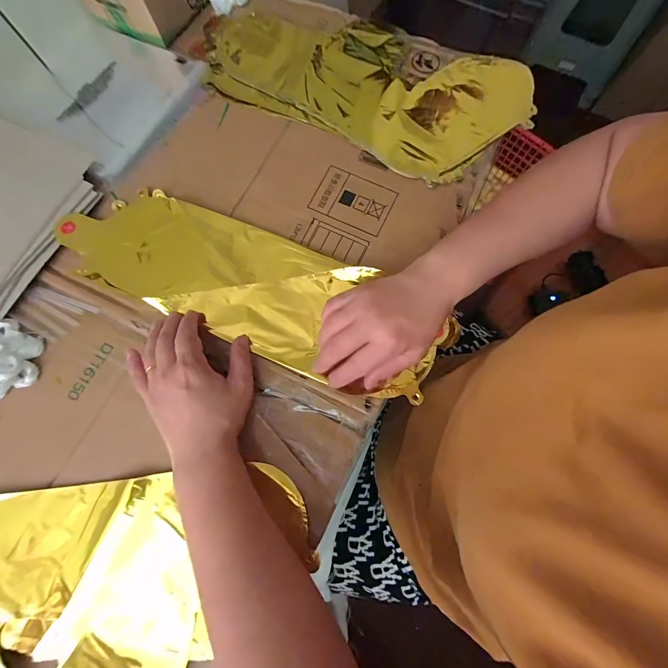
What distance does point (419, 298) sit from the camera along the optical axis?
265 mm

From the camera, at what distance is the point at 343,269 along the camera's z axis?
0.327 m

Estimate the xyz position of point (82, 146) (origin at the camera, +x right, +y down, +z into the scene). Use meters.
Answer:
(-0.337, -0.251, 0.416)

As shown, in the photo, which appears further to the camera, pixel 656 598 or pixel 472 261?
pixel 472 261

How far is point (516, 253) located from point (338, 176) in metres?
0.218

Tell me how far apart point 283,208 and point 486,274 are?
0.236m

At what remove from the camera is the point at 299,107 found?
398mm

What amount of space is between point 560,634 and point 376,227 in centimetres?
34.2

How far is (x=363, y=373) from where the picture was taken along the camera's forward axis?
273mm

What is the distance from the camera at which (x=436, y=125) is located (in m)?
0.393

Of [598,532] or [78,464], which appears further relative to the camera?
[78,464]

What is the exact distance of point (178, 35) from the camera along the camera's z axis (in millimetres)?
448

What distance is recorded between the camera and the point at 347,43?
429mm

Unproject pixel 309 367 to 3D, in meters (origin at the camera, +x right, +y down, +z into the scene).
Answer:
(-0.025, 0.034, 0.317)

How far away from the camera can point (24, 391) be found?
1.051ft

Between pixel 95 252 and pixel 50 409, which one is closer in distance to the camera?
pixel 50 409

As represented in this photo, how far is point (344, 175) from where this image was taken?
37.5cm

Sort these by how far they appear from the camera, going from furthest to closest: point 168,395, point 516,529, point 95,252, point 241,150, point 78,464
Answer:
1. point 241,150
2. point 95,252
3. point 78,464
4. point 168,395
5. point 516,529

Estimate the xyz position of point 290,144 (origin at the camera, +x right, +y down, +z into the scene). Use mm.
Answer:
(-55, -238, 389)

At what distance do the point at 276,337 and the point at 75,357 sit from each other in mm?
215

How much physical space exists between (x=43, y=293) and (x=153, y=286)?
0.127 meters

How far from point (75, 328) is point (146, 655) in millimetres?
311

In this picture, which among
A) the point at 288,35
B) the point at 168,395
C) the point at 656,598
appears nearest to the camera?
the point at 656,598
